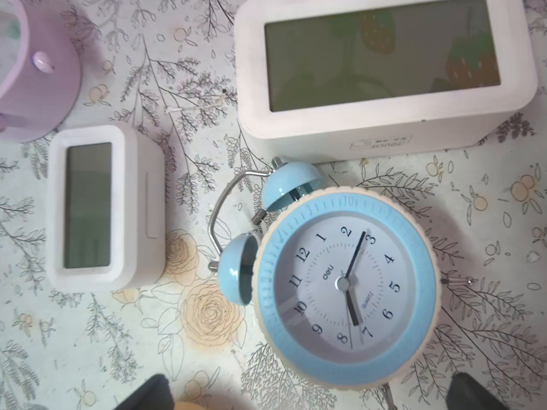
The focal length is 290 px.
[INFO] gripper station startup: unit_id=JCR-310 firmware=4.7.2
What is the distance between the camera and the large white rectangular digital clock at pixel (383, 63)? Around 13.8 cm.
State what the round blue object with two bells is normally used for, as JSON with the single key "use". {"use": "telling the time and sounding an alarm"}
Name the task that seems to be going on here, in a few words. picking up or arranging clocks
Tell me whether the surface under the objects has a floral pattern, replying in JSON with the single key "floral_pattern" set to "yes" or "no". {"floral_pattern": "yes"}
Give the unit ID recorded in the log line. JCR-310
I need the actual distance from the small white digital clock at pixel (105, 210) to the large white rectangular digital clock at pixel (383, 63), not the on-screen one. Just about 16.2 cm.
